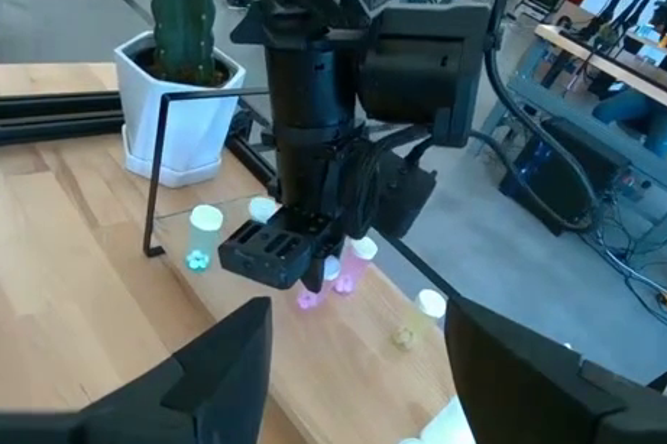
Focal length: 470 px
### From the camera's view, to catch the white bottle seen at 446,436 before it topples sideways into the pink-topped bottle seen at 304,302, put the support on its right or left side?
Left

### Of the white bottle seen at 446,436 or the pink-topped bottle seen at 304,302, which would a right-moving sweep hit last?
The white bottle

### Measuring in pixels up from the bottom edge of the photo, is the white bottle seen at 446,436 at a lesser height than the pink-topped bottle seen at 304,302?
Yes

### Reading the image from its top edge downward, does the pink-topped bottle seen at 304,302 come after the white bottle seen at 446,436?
No

